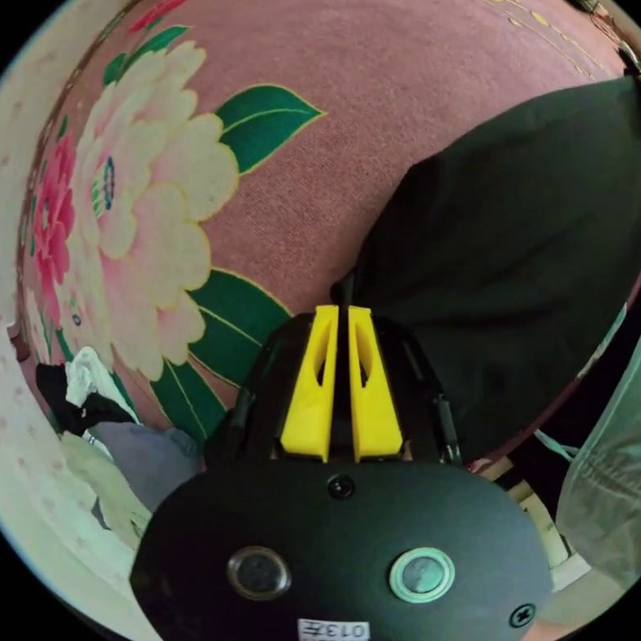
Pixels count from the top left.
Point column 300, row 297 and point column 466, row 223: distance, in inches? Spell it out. Five inches.
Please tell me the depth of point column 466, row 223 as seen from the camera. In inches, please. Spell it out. Five inches.
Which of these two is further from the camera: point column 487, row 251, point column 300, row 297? Point column 300, row 297.
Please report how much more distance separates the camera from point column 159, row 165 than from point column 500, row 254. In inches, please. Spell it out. Two inches.
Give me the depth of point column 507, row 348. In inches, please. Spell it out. Six inches.
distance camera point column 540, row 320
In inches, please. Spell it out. Five inches.
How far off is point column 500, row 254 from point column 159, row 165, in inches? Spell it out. Thirteen inches.
